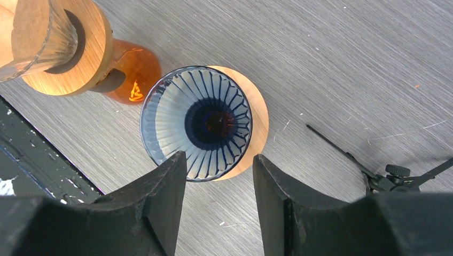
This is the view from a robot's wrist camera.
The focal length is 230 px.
What distance is the small tripod from the camera at? No need to be exact. Write numbers in words.
Two hundred forty-four millimetres.
Which direction, left or right, aligns the end effector with the small tripod?
Right.
